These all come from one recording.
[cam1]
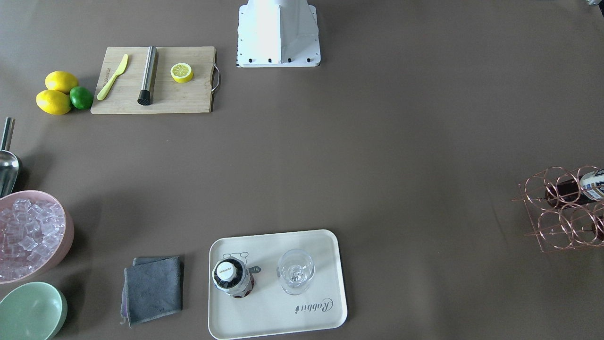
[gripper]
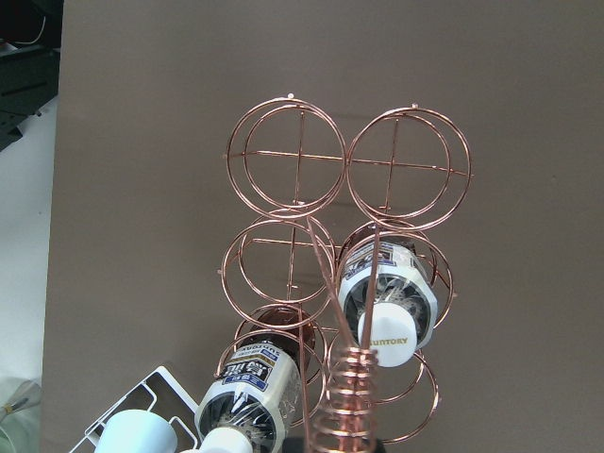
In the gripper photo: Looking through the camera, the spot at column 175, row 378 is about 53.1 cm away.
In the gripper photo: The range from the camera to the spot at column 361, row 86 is 47.5 cm.
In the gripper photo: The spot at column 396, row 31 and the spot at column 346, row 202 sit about 18.9 cm from each other.
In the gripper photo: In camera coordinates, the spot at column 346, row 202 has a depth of 48.9 cm.
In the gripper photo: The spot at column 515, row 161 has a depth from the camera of 46.7 cm.
